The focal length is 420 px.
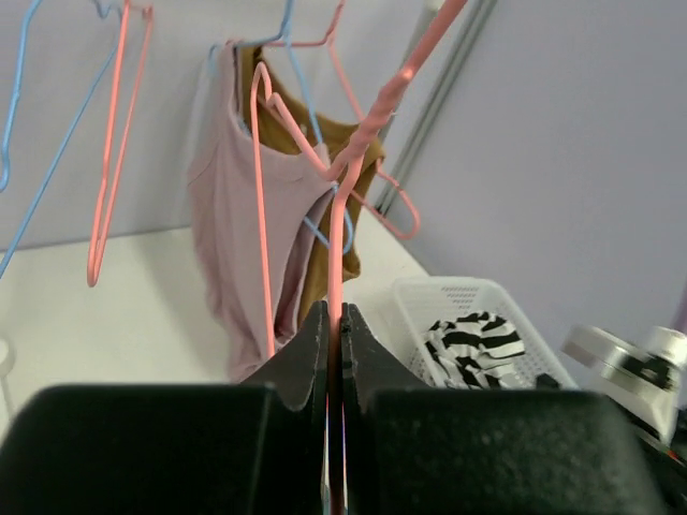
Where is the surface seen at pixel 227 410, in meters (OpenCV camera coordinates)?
(-0.009, 0.012, 0.033)

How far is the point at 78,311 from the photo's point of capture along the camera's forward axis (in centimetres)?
59.1

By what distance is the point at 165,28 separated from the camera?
0.531m

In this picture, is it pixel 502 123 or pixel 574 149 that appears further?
pixel 502 123

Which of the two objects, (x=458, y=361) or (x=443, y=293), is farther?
(x=443, y=293)

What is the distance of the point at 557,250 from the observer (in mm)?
798

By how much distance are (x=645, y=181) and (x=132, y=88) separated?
787 mm

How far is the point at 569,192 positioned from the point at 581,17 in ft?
0.956

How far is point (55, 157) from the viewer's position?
1.828ft

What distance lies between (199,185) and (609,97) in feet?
2.243

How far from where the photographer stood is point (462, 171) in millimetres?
924

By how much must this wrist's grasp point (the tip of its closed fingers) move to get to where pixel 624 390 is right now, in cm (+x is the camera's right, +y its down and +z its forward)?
(18.2, 6.4, 11.7)

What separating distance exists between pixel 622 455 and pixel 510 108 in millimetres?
899

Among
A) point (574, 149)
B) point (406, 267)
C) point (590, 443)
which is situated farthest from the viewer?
point (406, 267)

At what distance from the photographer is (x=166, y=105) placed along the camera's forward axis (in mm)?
603

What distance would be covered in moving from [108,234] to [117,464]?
776 mm

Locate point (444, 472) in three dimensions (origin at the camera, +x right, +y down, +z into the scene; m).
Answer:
(0.007, 0.015, 0.030)

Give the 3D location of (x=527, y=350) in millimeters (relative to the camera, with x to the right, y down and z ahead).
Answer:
(329, 160, 749)

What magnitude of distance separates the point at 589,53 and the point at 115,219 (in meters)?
0.840

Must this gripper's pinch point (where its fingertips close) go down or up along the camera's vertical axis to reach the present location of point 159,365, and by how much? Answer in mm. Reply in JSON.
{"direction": "down", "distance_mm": 124}

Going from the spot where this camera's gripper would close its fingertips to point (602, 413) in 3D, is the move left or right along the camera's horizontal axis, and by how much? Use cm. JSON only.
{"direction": "right", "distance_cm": 2.2}

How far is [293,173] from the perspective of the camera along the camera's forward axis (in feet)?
1.278

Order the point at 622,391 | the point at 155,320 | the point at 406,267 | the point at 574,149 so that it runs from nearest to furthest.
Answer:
the point at 622,391 → the point at 155,320 → the point at 574,149 → the point at 406,267

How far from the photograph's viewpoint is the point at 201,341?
624 millimetres

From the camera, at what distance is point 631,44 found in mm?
648

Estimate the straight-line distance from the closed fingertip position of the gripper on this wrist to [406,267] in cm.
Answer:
80.5

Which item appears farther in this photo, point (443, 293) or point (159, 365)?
point (443, 293)
